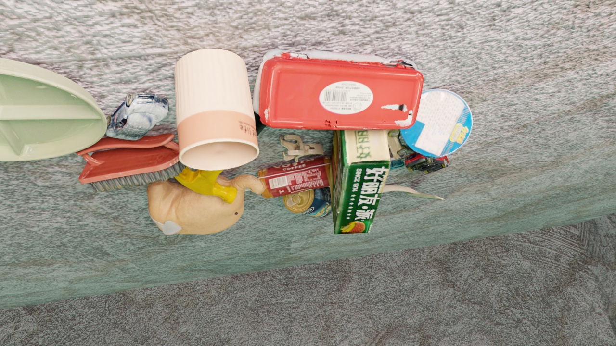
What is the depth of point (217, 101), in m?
0.446
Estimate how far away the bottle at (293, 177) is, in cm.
82.9
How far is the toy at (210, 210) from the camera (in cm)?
81.6
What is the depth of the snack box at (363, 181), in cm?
67.2
